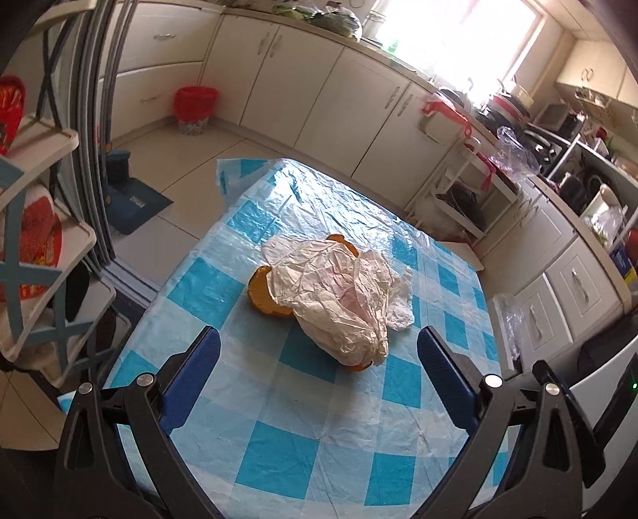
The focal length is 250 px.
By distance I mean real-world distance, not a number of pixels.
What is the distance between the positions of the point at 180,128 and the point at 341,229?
4.184ft

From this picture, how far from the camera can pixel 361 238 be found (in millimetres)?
369

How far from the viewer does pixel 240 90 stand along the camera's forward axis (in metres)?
1.098

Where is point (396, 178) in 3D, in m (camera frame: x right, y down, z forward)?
(0.439, -0.450, 1.266)

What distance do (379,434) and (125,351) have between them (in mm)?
231

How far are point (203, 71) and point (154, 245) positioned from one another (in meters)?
1.145

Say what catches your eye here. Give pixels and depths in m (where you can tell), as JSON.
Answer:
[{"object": "blue-checked table cover", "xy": [287, 399], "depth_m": 0.177}, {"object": "red-lined bin", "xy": [195, 105], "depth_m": 0.989}, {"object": "crumpled white plastic bag", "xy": [339, 295], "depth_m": 0.224}, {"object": "shelf rack", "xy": [11, 249]}]

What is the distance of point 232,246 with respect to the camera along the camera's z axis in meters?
0.251

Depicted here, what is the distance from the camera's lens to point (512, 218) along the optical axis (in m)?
0.916

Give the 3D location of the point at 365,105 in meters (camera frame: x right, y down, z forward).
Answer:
(0.241, -0.779, 1.052)

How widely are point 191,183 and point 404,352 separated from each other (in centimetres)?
99.3

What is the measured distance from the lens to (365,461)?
0.159 meters

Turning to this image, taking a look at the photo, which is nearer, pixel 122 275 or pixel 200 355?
pixel 200 355

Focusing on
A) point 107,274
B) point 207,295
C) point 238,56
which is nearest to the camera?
point 207,295

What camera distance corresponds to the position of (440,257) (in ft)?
1.471

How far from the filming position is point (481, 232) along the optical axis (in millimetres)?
1075

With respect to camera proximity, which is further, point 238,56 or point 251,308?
point 238,56

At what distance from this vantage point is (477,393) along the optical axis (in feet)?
0.198
